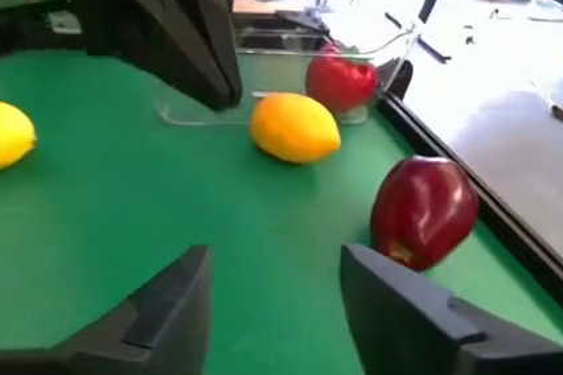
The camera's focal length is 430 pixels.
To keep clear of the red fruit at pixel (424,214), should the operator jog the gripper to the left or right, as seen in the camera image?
left
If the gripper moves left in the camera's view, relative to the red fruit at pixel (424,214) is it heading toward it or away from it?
away from it
